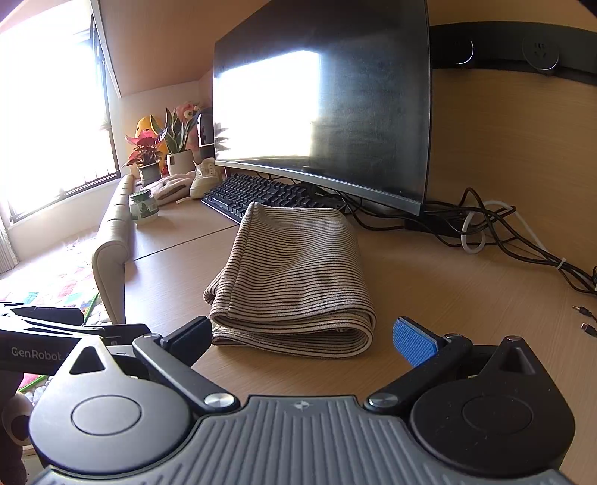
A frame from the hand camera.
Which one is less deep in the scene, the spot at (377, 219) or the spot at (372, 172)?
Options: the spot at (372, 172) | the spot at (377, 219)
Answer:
the spot at (372, 172)
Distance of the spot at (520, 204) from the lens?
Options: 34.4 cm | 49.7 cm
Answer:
34.4 cm
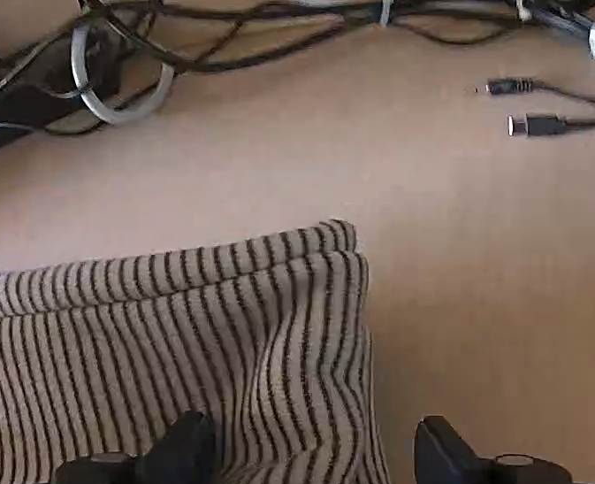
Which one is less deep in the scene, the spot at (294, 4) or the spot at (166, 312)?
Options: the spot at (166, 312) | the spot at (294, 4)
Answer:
the spot at (166, 312)
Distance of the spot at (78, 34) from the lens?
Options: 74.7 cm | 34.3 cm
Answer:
34.3 cm
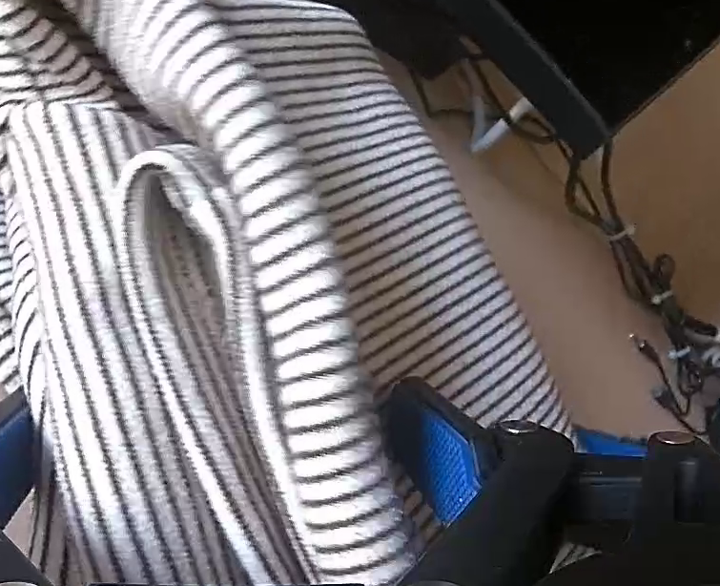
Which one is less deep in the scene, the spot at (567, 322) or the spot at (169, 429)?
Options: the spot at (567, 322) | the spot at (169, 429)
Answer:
the spot at (169, 429)
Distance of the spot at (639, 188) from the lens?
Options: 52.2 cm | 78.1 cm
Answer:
52.2 cm
